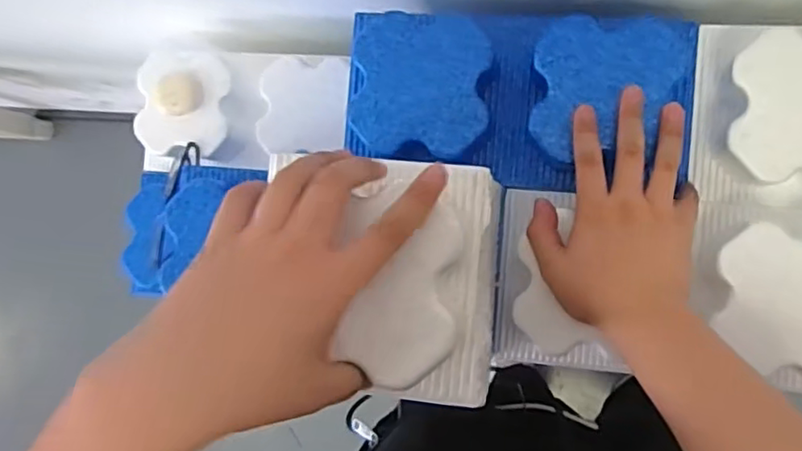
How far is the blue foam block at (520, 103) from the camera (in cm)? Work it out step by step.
Endpoints: (348, 96), (693, 107)
Physical span ≈ 29.1 cm
Apparent span = √((693 − 348)² + (107 − 96)²) = 345 px
Focal length ≈ 630 px
Distance = focal length × physical span ÷ apparent span = 630 × 29.1 ÷ 345 = 53.1 cm
